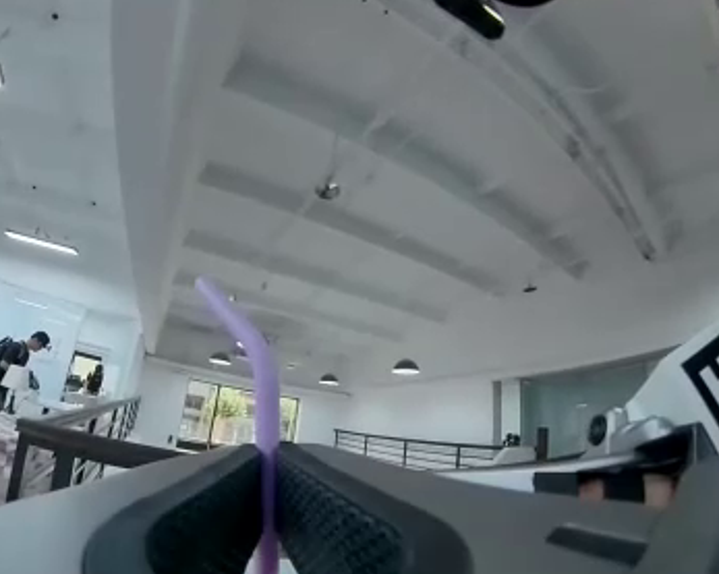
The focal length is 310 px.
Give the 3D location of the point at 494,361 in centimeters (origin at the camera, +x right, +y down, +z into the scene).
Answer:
(250.7, 132.9, 575.7)

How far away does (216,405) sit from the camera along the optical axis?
6.101m

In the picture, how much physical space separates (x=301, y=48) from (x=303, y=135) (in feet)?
3.043

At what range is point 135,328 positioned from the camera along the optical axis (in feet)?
13.982

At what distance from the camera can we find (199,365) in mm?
6132

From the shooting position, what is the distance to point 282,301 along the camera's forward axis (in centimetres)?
627.4

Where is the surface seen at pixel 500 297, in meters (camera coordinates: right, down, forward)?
(2.677, 0.183, 6.013)

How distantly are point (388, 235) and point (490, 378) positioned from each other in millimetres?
3309

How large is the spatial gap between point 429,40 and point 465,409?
6028mm

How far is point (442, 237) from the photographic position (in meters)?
4.591

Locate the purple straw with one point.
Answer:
(262, 396)

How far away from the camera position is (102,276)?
399.0 centimetres

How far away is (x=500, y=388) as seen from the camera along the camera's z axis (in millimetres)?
5986

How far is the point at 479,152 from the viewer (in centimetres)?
302.1

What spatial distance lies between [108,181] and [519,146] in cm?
477.2

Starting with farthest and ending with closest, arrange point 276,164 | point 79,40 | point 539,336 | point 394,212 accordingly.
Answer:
point 539,336
point 394,212
point 276,164
point 79,40

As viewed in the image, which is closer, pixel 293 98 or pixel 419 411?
pixel 293 98

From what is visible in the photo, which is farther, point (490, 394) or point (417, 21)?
point (490, 394)
